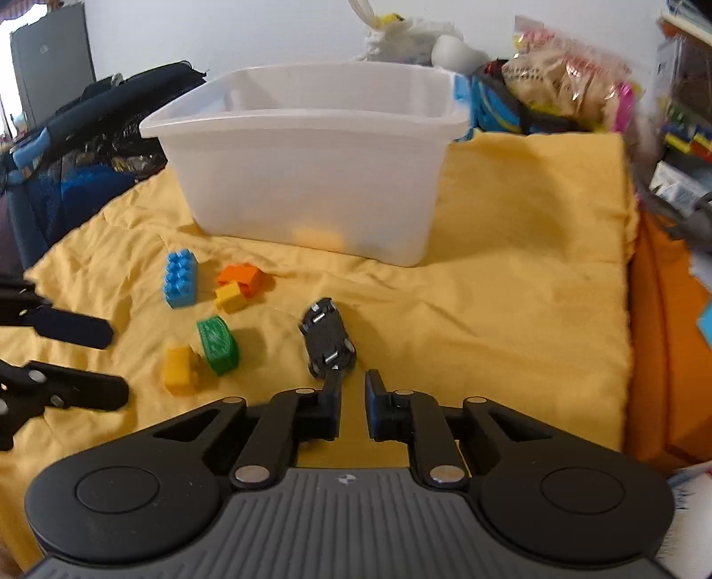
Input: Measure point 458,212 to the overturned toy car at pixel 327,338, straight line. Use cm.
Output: About 20.5 centimetres.
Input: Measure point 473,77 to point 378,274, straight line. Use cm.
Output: About 40.6 centimetres.
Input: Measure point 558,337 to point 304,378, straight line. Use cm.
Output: About 18.5 centimetres.
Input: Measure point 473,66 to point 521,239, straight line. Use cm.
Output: About 38.9 centimetres.
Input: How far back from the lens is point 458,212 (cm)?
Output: About 32.0 centimetres.
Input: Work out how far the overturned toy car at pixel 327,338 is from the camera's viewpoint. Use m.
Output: About 0.200 metres.
